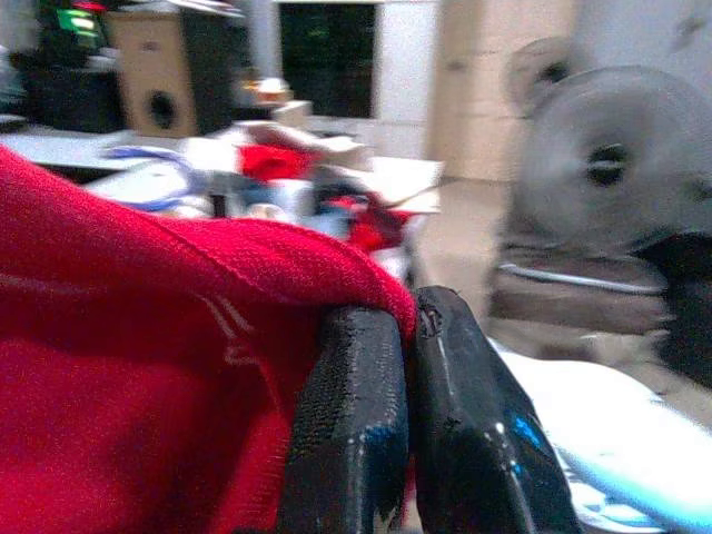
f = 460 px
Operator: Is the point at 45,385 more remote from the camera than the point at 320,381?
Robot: Yes
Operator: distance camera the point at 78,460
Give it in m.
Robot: About 0.117 meters
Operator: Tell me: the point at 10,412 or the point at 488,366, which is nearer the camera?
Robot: The point at 488,366
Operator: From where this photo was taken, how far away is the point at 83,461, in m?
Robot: About 0.117 meters
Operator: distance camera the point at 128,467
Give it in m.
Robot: About 0.118 meters
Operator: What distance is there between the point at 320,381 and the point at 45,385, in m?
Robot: About 0.095 meters
